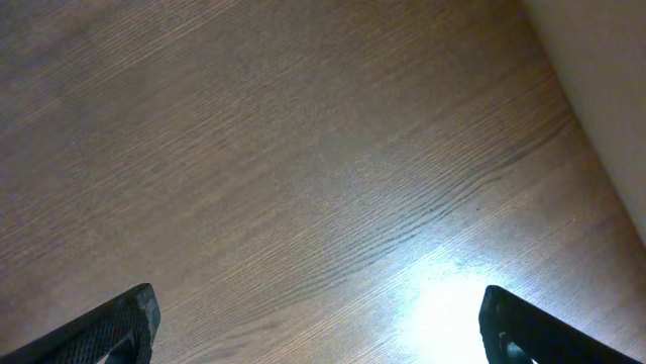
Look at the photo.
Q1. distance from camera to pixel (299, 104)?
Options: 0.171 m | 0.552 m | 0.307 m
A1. 0.307 m

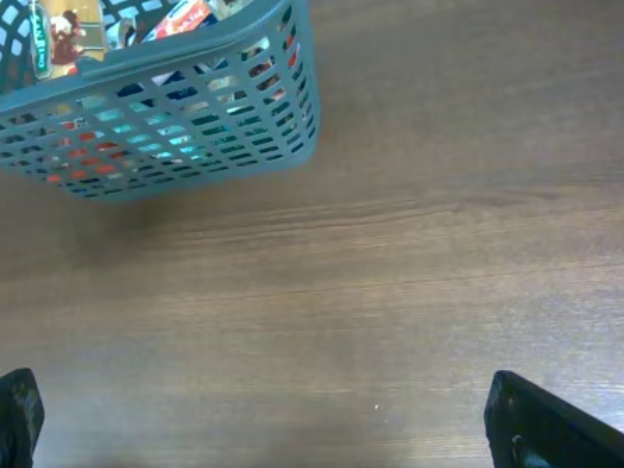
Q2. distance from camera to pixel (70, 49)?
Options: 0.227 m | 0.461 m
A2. 0.461 m

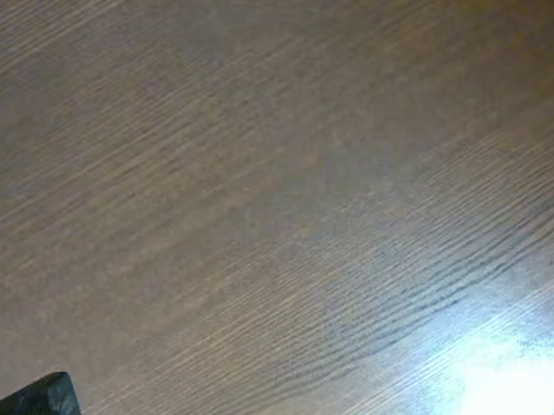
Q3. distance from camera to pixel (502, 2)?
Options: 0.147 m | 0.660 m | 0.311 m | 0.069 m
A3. 0.311 m

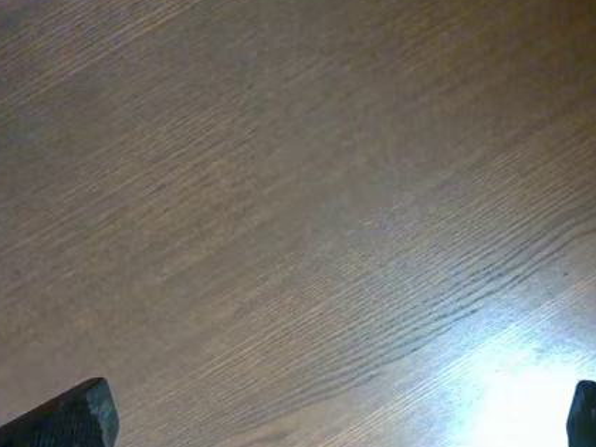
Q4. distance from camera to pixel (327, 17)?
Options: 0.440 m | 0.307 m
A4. 0.307 m

